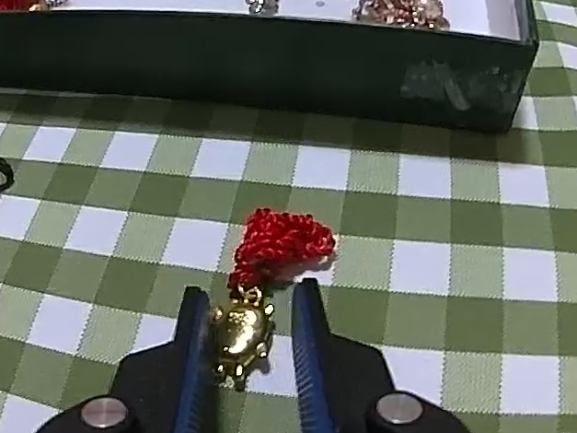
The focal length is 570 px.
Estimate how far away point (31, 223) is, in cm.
15.5
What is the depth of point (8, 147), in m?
0.176
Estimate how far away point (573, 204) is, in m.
0.138
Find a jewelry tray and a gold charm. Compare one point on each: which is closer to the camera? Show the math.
Jewelry tray: pixel (160, 21), depth ~ 15.2 cm
Gold charm: pixel (242, 329), depth ~ 12.4 cm
Comparison: 12.4 < 15.2
Answer: gold charm
